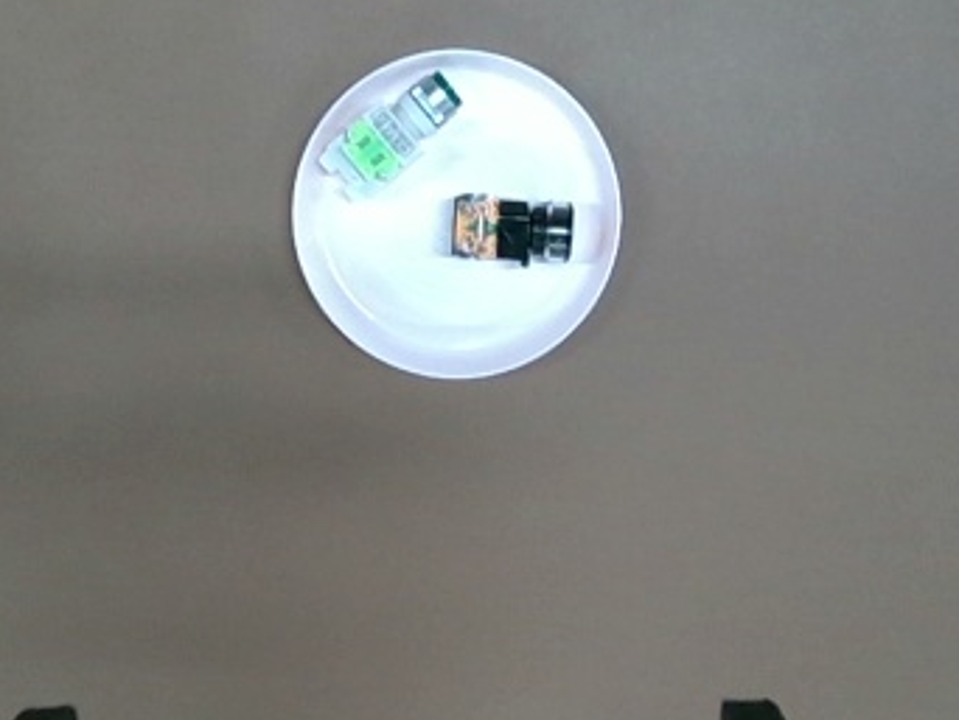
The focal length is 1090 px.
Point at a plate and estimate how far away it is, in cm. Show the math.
Position in the image: (430, 312)
Endpoints: (293, 214), (621, 214)
Size in pixels = 621 - 293 = 328 px
Actual size ≈ 18.5 cm
Distance = focal length * actual size / size in pixels = 1090 * 18.5 / 328 = 61.5 cm
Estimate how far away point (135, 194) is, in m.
0.624
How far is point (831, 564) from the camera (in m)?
0.659
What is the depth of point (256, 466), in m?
0.651
